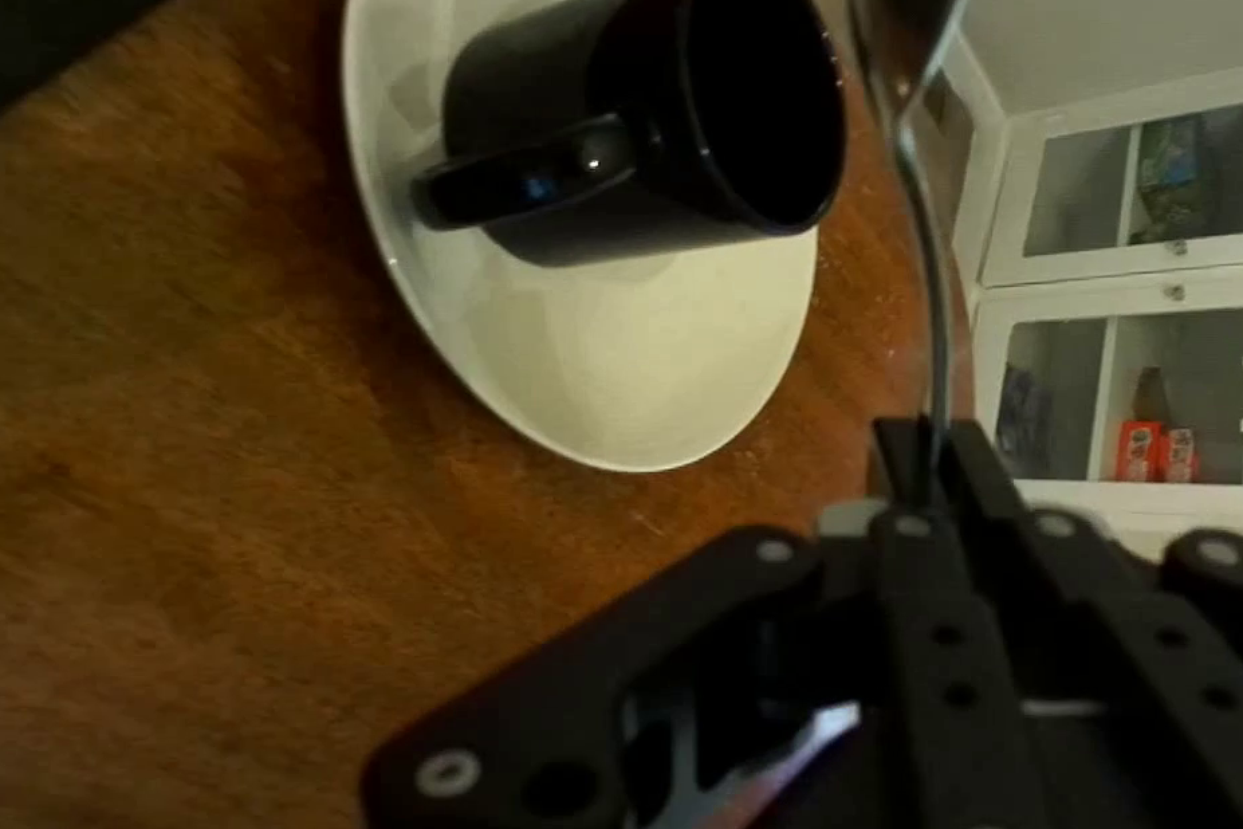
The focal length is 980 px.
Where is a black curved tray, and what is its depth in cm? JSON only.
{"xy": [36, 12], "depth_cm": 20.5}
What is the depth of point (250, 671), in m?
0.257
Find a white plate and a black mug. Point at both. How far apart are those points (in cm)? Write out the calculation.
White plate: at (628, 377), depth ~ 35.4 cm
Black mug: at (641, 106), depth ~ 25.2 cm
Offset in the image plane ~ 7.1 cm
Depth offset = 35.4 - 25.2 = 10.2 cm
Distance = sqrt(offset in the image plane**2 + depth offset**2) = sqrt(7.1**2 + 10.2**2) = 12.4 cm
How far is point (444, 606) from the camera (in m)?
0.304
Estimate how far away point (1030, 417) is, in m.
2.149
